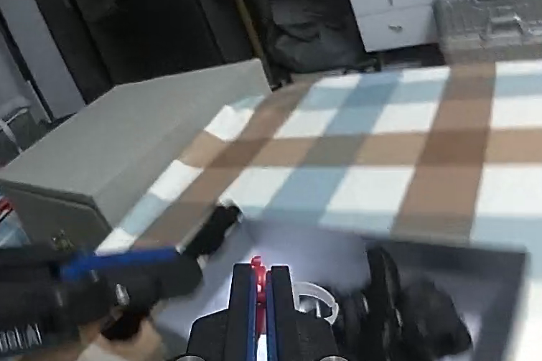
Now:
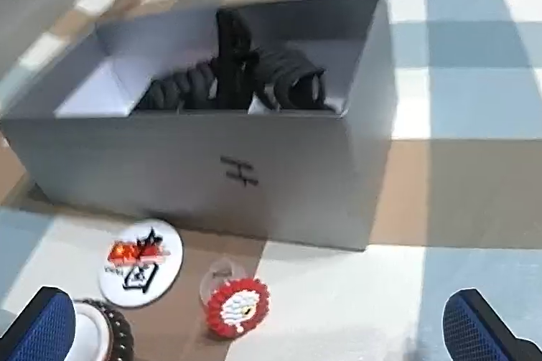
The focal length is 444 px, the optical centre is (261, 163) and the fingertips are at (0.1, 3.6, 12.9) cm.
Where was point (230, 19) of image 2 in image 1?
[379, 252]
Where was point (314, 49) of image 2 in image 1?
[457, 283]
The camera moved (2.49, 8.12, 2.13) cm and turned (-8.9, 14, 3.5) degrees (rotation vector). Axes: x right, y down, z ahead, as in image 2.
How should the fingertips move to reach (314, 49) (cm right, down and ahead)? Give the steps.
Match in image 1: (457, 283)
Lens distortion: too large to triangulate
Estimated depth ≈ 21.7 cm
Right of the camera ≈ 2.6 cm
Down from the camera ≈ -5.8 cm
From the fingertips = (right, down, depth) − fingertips = (2.6, -5.8, 21.7) − (0.1, 3.6, 12.9) = (2.5, -9.4, 8.8) cm
Between the fingers? no
